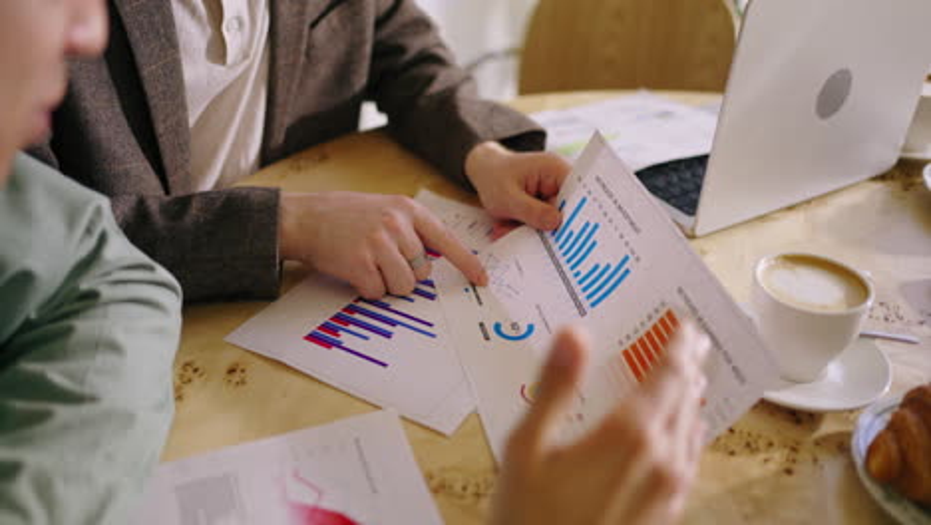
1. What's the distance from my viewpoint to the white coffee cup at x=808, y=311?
~73.7 centimetres
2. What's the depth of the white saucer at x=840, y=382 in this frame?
~77.9 centimetres
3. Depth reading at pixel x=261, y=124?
~111.4 centimetres
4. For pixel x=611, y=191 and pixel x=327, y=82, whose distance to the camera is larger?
Pixel x=327, y=82
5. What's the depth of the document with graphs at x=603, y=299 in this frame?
~80.4 centimetres
